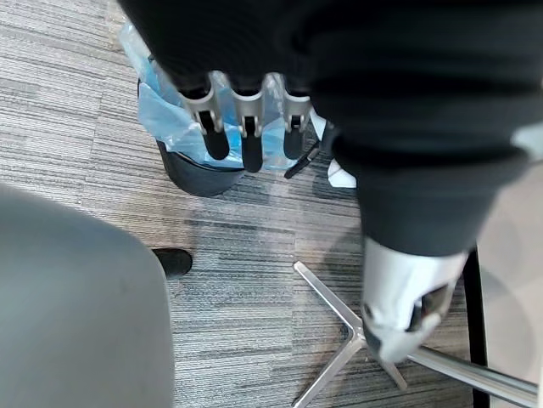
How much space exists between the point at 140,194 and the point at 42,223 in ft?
1.632

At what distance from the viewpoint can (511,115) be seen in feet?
0.144

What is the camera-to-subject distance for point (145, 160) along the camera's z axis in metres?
0.561

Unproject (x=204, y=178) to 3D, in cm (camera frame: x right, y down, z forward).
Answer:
(-13.4, -5.8, 45.7)

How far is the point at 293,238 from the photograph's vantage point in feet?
2.182

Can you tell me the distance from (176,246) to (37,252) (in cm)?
49.2

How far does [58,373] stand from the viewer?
8.1 cm

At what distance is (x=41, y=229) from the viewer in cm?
9.4

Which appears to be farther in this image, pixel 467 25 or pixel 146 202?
pixel 146 202

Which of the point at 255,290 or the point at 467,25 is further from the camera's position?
the point at 255,290

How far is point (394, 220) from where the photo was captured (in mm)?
60

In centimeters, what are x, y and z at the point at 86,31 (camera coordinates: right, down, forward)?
(-42.8, -39.5, 56.2)

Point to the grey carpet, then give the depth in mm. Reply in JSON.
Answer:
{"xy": [238, 255], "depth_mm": 605}

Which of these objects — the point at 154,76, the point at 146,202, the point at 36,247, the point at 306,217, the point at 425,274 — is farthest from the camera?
the point at 306,217

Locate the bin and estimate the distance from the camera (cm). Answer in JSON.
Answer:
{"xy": [192, 174], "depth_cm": 44.8}

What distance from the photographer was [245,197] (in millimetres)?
637

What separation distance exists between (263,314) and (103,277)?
0.544 m

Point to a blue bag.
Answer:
[165, 118]

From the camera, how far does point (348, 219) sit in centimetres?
73.7

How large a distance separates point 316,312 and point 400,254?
64.1cm
